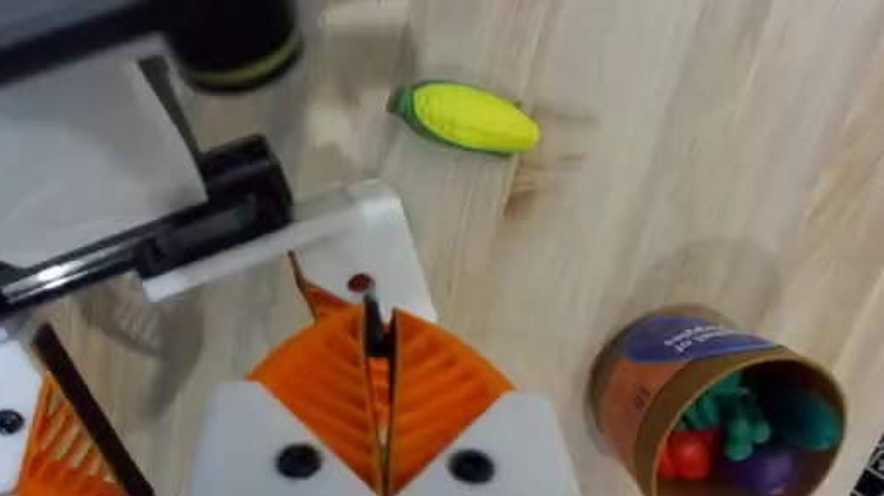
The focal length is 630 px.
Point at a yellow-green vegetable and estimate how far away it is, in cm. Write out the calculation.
Position in the image: (467, 119)
Opposite edges: (389, 98), (538, 135)
Apparent size = sqrt((538 - 389)^2 + (135 - 98)^2) = 154 px
Actual size: about 9.2 cm
Depth = focal length * actual size / apparent size = 630 * 9.2 / 154 = 37.6 cm
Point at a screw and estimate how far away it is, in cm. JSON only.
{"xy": [299, 457], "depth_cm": 14.2}
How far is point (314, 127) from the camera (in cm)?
37.4
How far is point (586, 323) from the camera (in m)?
0.46
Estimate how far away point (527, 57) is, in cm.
38.2
